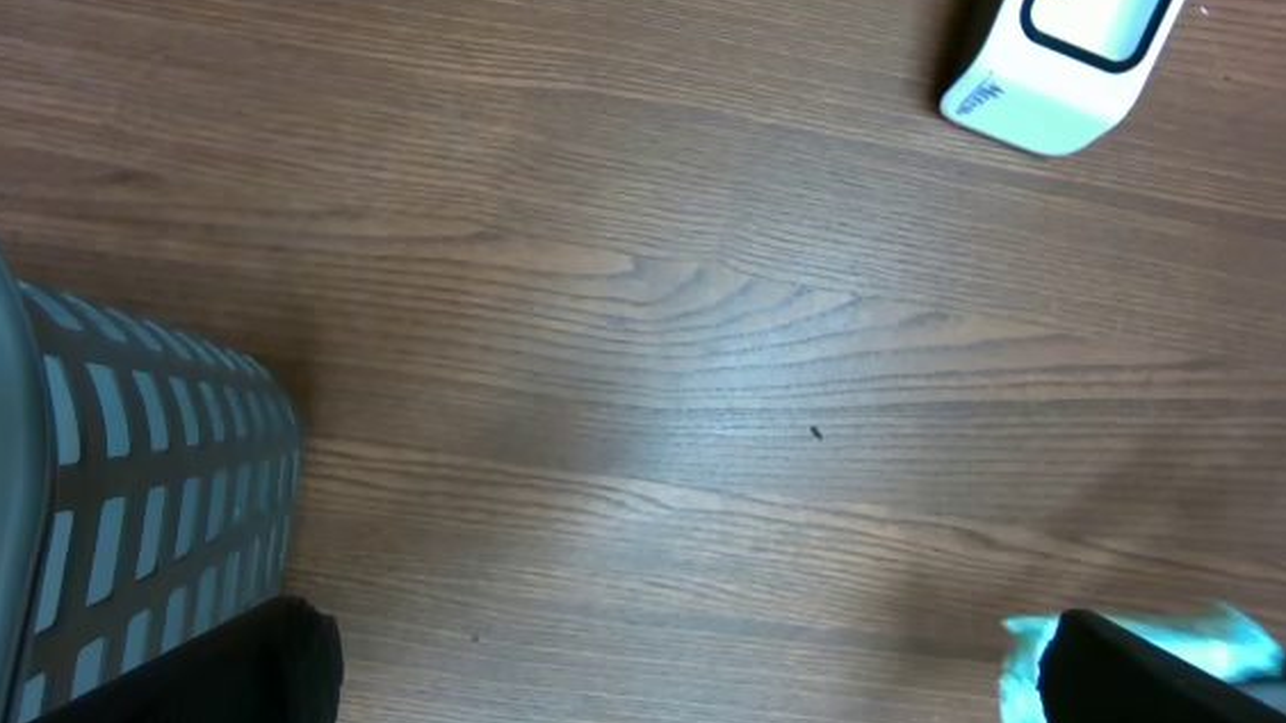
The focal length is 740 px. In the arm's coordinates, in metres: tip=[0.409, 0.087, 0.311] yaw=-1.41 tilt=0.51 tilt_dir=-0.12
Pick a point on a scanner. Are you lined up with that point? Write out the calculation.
Scanner: at (1070, 51)
Where the gripper would land: (596, 459)
Gap right in the picture ≈ 0.236 m
Gap up in the picture ≈ 0.211 m
Picture right, in the arm's axes = (cos(yaw), sin(yaw)) = (cos(-1.41), sin(-1.41)) = (0.160, -0.987)
Picture up, in the arm's axes = (-sin(yaw), cos(yaw)) = (0.987, 0.160)
Move = gap right × picture right + gap up × picture up = 0.236 × (0.160, -0.987) + 0.211 × (0.987, 0.160) = (0.246, -0.199) m
Target = tip + move = (0.409, 0.087) + (0.246, -0.199) = (0.655, -0.112) m
Distance to move = √(0.246² + (-0.199)²) = 0.316 m
Lined up (within 0.02 m)? 0.316 ≥ 0.02, so no
